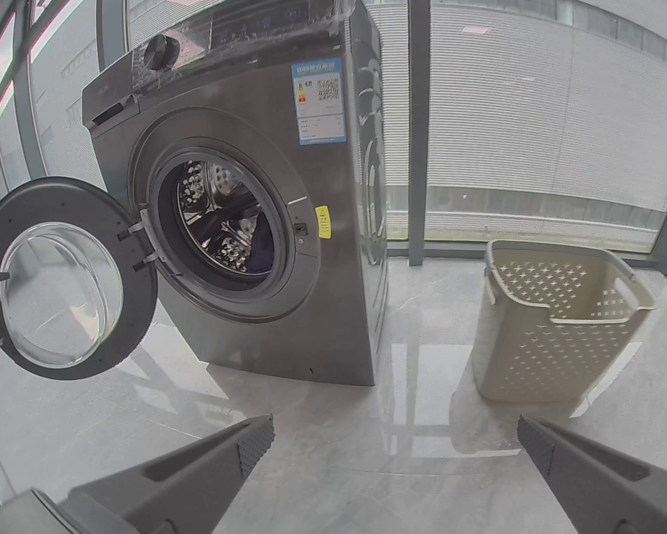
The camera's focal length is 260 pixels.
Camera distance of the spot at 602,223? That's 87.7 centimetres.
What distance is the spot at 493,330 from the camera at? I'd estimate 47.0 centimetres.
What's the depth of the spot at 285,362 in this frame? Roughly 67.9 centimetres from the viewpoint.
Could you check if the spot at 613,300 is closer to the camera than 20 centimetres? No
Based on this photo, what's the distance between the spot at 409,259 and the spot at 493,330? Roughly 67.8 centimetres in a straight line.
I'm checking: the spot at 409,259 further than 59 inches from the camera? No
